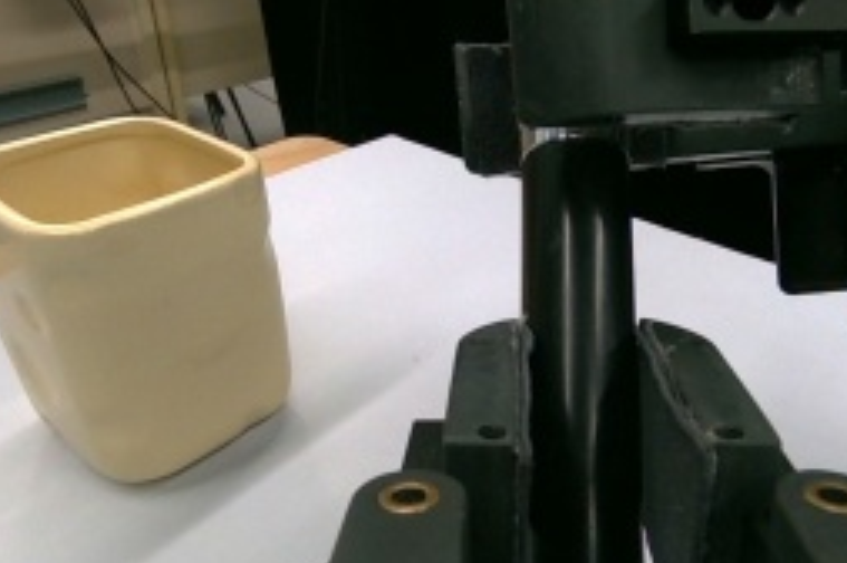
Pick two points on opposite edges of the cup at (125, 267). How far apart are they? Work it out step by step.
Real span ≈ 13.4 cm
Edges: (84, 124), (182, 466)
Span in the image = √((182 − 84)² + (466 − 124)²) = 356 px
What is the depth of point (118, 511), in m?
0.265
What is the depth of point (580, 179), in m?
0.090
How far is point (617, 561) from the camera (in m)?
0.086
